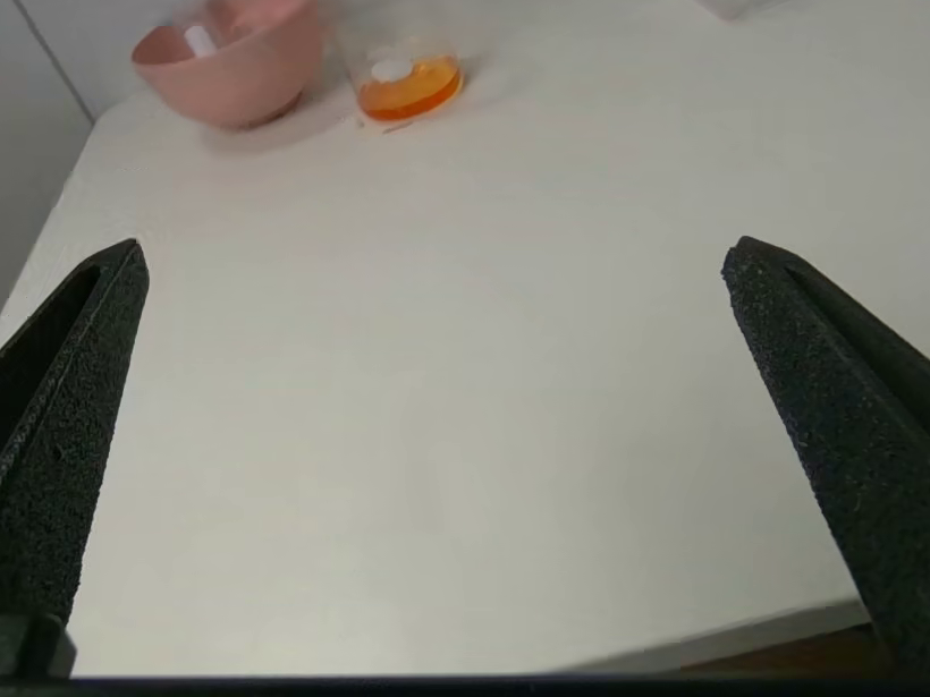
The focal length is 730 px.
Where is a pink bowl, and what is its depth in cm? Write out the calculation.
Position in the image: (231, 88)
Edge pixels: (153, 89), (321, 28)
Size in the image = sqrt((321 - 153)^2 + (89 - 28)^2) = 179 px
Physical size: about 12.6 cm
Distance = focal length * physical size / size in the image = 730 * 12.6 / 179 = 51.4 cm
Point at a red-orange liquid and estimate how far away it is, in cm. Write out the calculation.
Position in the image: (397, 100)
Edge pixels: (364, 112), (459, 68)
Size in the image = sqrt((459 - 364)^2 + (112 - 68)^2) = 105 px
Physical size: about 7.0 cm
Distance = focal length * physical size / size in the image = 730 * 7.0 / 105 = 48.7 cm
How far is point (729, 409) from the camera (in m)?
0.249
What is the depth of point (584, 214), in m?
0.352
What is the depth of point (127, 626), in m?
0.265
